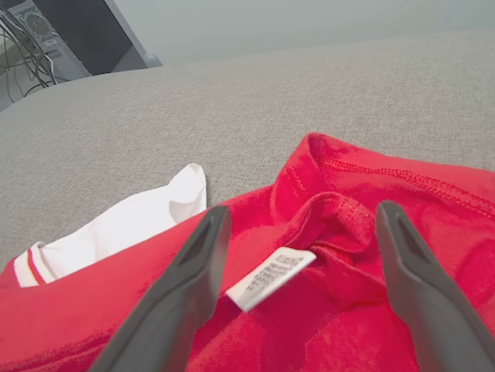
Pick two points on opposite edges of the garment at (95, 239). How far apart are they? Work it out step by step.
True size ≈ 12.2 cm
Edges: (17, 280), (206, 182)
Apparent size = √((206 - 17)² + (280 - 182)²) = 213 px
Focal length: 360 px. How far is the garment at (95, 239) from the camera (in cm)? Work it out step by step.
Depth = focal length · true size / apparent size = 360 · 12.2 / 213 = 20.6 cm
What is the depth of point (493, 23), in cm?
54.7
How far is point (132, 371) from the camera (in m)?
0.060
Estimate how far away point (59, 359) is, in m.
0.133
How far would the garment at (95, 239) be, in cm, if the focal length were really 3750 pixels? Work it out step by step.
Depth = focal length · true size / apparent size = 3750 · 12.2 / 213 = 214.8 cm
